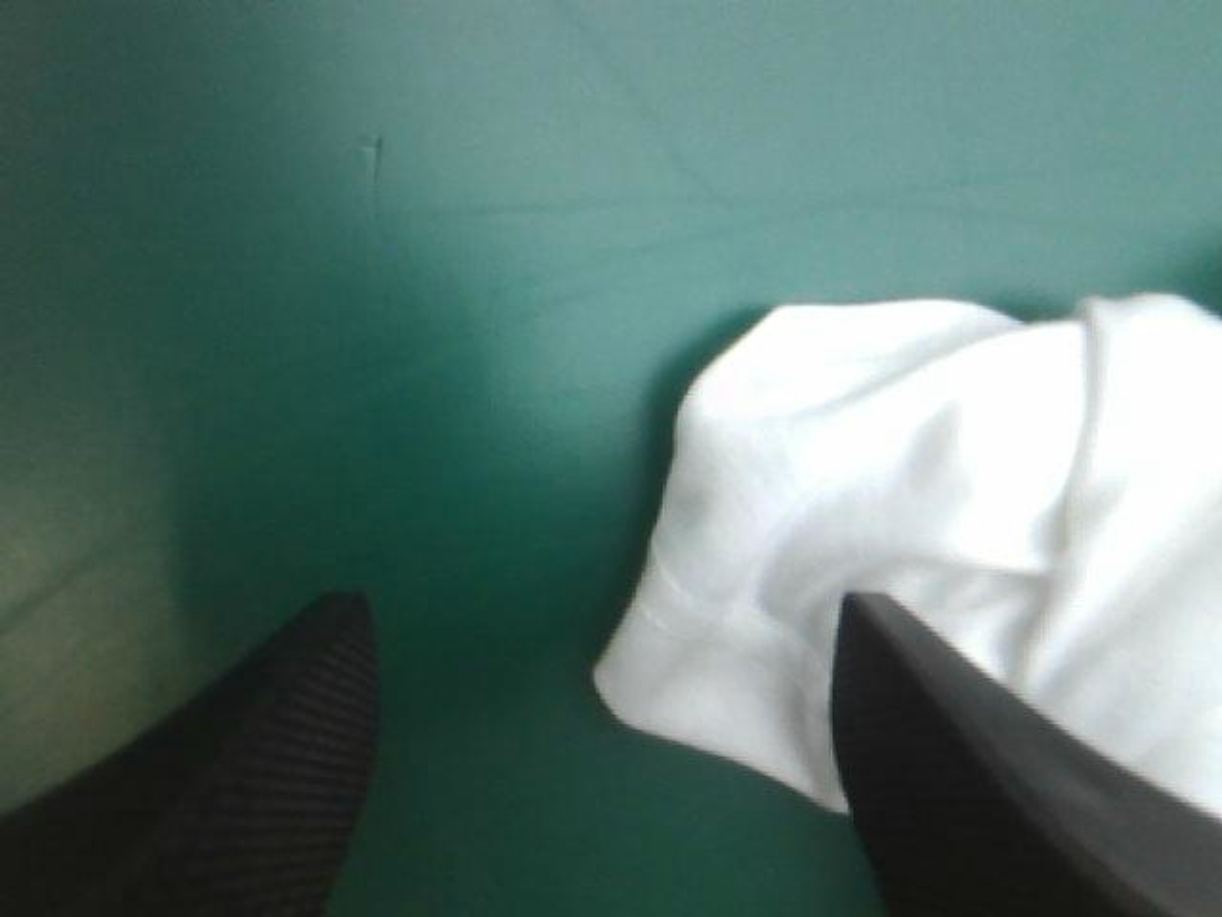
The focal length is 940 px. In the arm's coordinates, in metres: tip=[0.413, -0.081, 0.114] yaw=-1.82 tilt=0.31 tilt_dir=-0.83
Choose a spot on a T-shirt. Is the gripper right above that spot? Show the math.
T-shirt: pixel (896, 518)
Going straight down, the gripper lands at: (574, 580)
Gap right in the image ~ 0.046 m
Gap up in the image ~ 0.012 m
Image right, in the arm's axes = (cos(yaw), sin(yaw)) = (cos(-1.82), sin(-1.82)) = (-0.247, -0.969)
Image up, in the arm's axes = (-sin(yaw), cos(yaw)) = (0.969, -0.247)
Move = gap right * image right + gap up * image up = 0.046 * (-0.247, -0.969) + 0.012 * (0.969, -0.247) = (0.000, -0.048) m
Goal = tip + move = (0.413, -0.081) + (0.000, -0.048) = (0.413, -0.129) m
Distance to move = sqrt(0.000**2 + (-0.048)**2) = 0.048 m
Lined up (within 0.02 m)? 0.048 >= 0.02, so no
